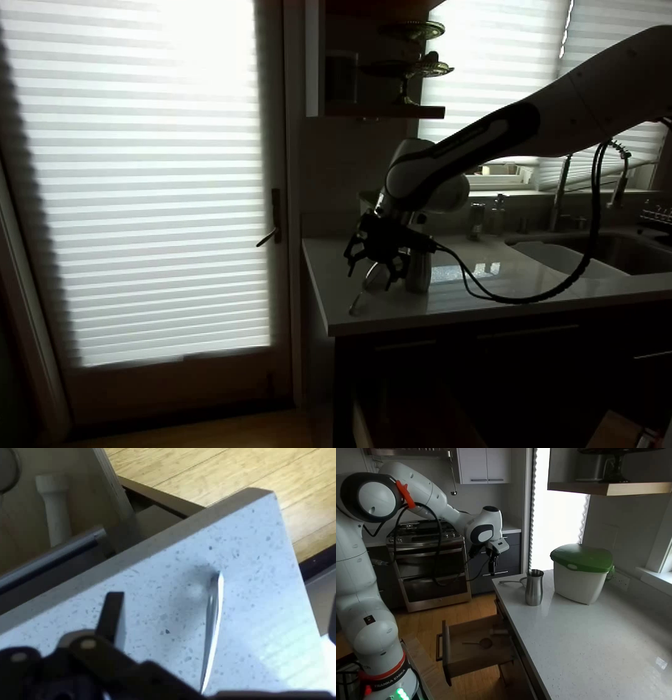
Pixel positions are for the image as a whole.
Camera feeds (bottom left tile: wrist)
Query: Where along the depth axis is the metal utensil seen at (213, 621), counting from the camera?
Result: 282 mm
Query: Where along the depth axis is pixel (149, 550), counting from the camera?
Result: 263 mm
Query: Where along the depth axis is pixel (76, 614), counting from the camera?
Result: 252 mm
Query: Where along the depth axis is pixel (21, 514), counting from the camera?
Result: 530 mm
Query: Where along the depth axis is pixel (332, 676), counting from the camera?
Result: 341 mm
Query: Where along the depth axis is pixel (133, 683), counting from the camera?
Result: 91 mm
